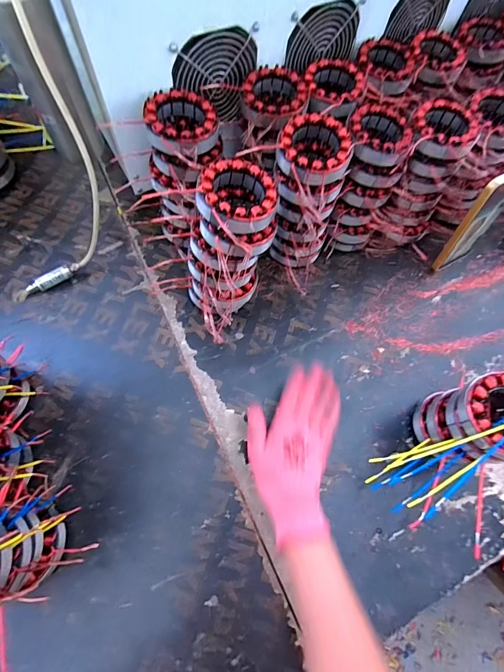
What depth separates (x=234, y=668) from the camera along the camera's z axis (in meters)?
0.354

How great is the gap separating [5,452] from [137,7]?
18.25 inches

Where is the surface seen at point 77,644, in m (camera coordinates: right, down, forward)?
(-0.177, 0.313, 0.350)

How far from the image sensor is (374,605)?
14.95 inches

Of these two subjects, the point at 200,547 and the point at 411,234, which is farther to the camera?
the point at 411,234

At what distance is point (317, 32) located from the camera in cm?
44.9

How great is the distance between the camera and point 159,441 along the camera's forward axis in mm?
432

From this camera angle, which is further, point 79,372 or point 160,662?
point 79,372

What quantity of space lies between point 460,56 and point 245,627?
79.4 centimetres

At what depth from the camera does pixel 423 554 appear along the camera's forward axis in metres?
0.405

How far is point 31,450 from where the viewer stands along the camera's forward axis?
0.409m

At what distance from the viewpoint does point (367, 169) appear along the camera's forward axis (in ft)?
1.459

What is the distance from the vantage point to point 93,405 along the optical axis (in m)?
0.443

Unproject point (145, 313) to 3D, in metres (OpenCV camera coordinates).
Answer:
(-0.153, -0.032, 0.496)

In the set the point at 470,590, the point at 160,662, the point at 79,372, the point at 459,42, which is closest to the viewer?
the point at 160,662

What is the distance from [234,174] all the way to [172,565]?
17.29 inches

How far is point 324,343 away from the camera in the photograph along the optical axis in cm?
50.7

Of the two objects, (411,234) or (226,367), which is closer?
(226,367)

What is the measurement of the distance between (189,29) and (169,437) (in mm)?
466

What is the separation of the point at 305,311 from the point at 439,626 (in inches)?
34.42

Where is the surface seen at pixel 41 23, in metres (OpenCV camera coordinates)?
(-0.209, -0.309, 0.342)

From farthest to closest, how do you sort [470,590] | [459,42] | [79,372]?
[470,590], [459,42], [79,372]

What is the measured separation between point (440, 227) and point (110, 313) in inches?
21.60
